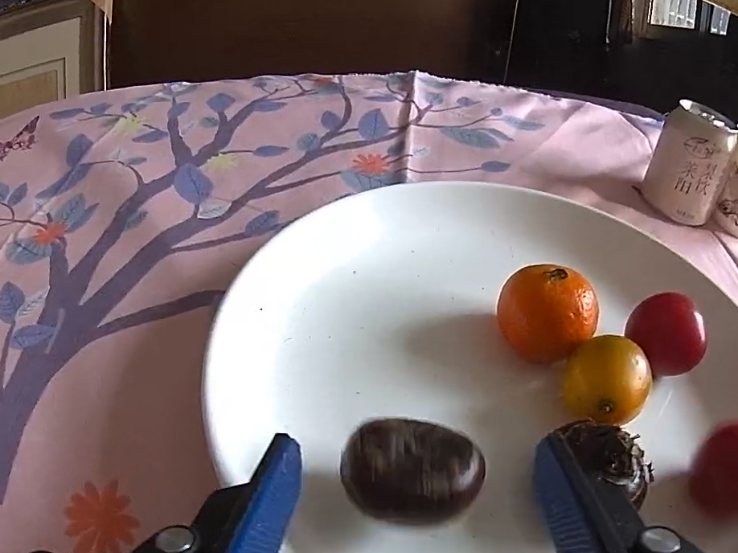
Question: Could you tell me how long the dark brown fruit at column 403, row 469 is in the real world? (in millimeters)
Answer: 42 mm

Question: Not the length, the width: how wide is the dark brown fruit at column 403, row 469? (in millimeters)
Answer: 30 mm

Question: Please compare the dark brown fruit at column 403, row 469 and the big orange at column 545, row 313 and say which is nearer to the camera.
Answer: the dark brown fruit

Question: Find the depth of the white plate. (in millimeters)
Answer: 223 mm

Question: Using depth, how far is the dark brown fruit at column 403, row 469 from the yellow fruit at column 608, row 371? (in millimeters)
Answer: 89 mm

